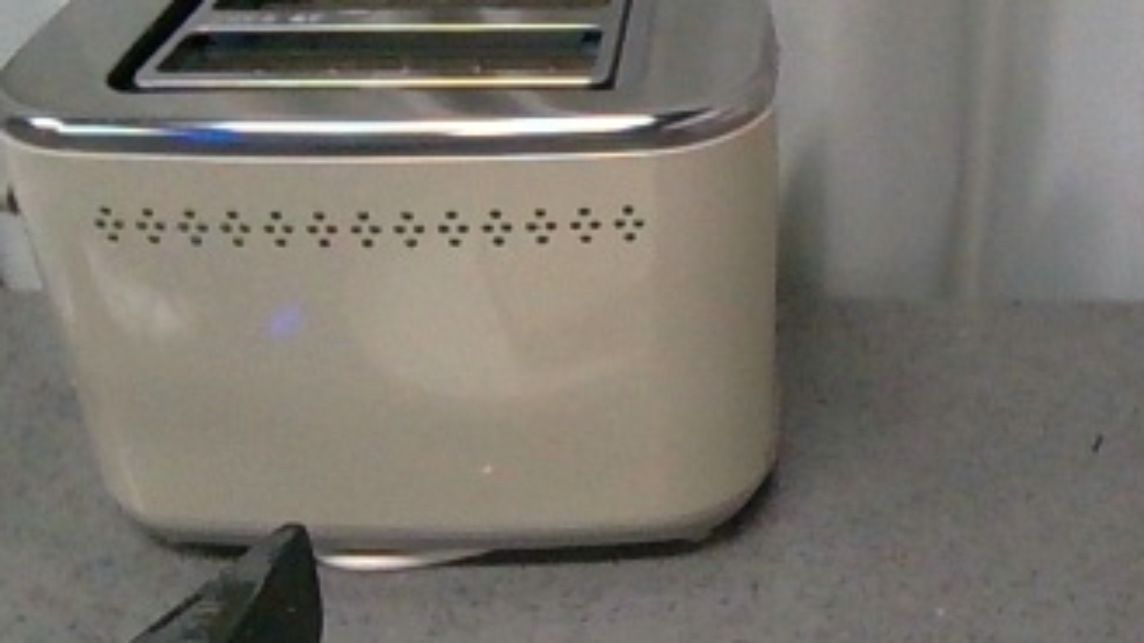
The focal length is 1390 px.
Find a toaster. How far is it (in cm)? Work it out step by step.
Pixel: (401, 234)
Edge pixels: (36, 253), (773, 253)
Size in pixels = 773 - 36 = 737 px
Real size ~ 23.4 cm
Depth = focal length * real size / size in pixels = 1390 * 23.4 / 737 = 44.1 cm
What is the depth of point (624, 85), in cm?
42.9
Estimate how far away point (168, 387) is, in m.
0.456
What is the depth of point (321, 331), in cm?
44.1
